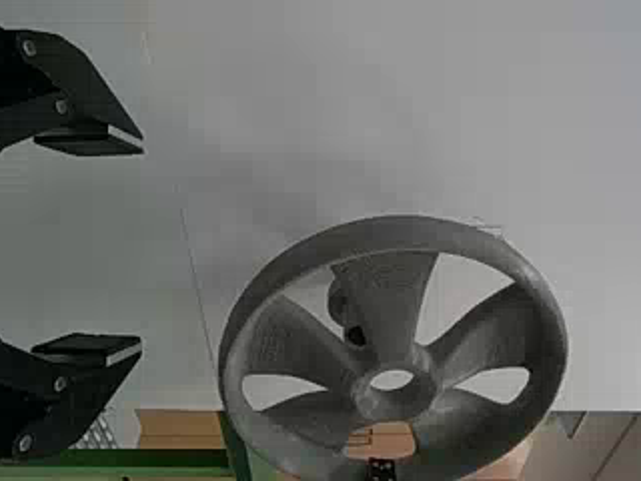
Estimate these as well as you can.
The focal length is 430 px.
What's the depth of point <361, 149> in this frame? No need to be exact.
44 cm
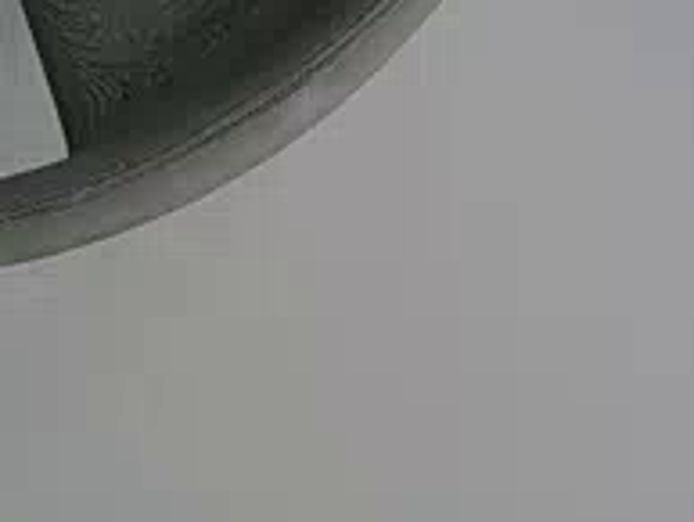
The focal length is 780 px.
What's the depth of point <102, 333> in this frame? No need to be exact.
28 cm
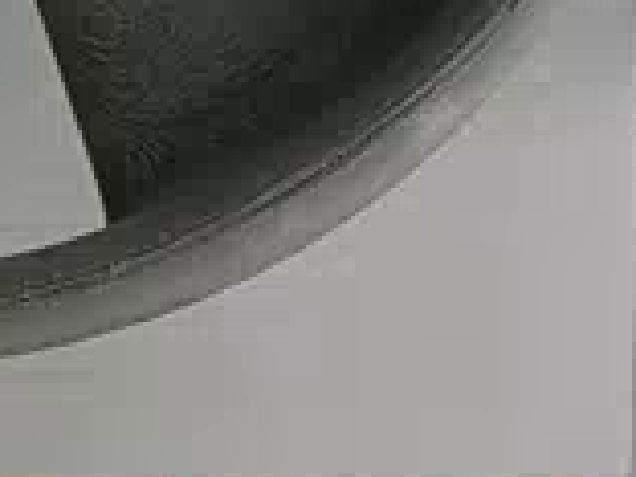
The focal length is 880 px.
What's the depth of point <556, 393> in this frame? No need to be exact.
47 cm
